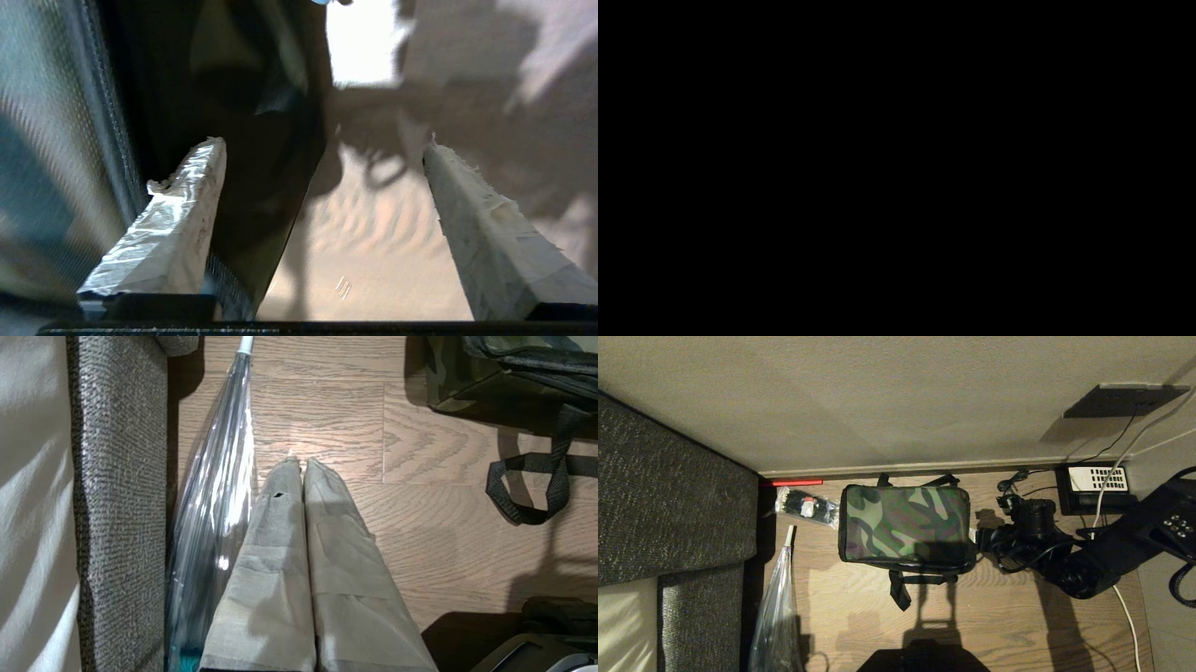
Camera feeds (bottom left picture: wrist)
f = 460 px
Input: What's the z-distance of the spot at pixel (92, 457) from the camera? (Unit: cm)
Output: Approximately 28.1 cm
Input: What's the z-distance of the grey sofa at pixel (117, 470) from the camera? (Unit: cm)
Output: Approximately 31.5 cm
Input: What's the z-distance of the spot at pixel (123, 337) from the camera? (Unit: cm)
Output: Approximately 31.9 cm
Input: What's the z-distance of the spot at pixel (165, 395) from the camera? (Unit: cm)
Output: Approximately 46.2 cm
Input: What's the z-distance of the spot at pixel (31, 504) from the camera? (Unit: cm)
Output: Approximately 21.2 cm
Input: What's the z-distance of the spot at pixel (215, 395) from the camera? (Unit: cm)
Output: Approximately 59.5 cm
